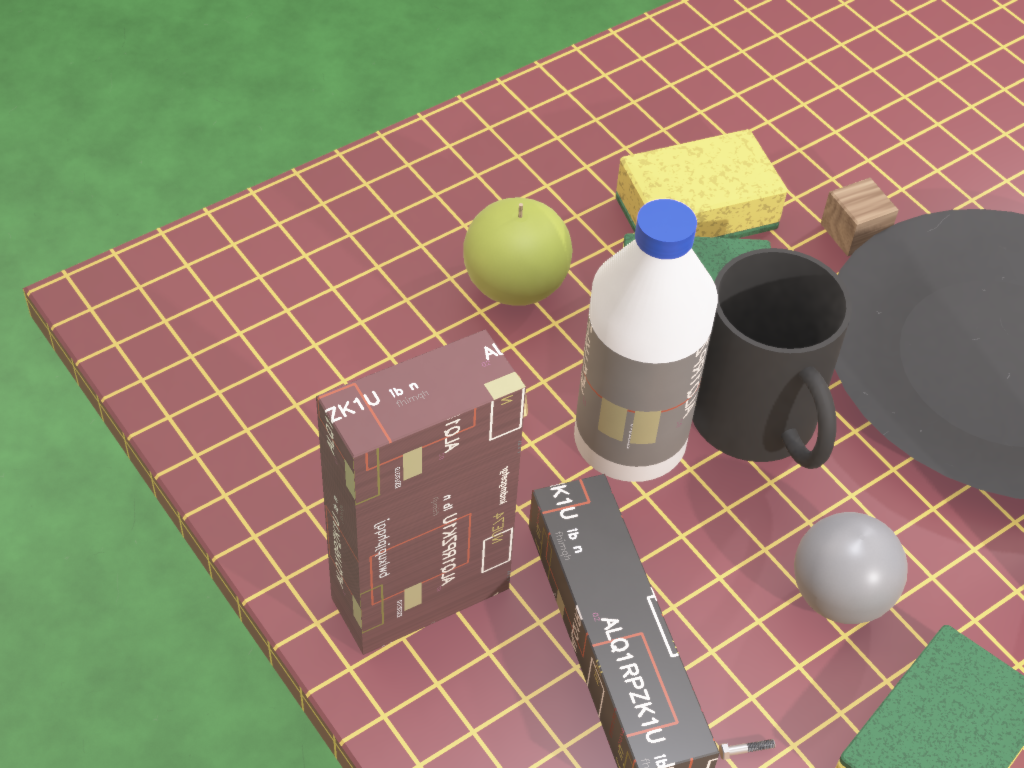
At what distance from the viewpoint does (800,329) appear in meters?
0.978

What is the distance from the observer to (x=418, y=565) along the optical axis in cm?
84.1

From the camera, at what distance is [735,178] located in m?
1.064

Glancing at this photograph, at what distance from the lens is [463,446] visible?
78.0cm

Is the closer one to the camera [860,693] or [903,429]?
[860,693]

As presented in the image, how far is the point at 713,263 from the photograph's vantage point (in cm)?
101.4

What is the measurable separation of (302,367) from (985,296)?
1.417 ft

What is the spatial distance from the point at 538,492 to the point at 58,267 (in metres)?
1.169

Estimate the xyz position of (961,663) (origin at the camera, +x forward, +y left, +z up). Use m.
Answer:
(0.865, -0.233, -0.145)

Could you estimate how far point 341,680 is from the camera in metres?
0.872

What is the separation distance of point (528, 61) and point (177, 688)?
985 mm

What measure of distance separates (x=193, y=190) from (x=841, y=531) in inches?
51.32

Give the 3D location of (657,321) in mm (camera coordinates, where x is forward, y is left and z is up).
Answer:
(856, -75, 32)

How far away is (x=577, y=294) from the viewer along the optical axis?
1046 mm

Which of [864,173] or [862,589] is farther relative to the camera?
[864,173]

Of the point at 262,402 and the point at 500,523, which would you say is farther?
the point at 262,402

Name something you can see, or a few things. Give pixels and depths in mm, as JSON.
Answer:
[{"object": "ball", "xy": [850, 568], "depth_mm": 865}, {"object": "bottle", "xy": [645, 348], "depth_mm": 865}]

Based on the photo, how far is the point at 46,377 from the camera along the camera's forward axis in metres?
1.826
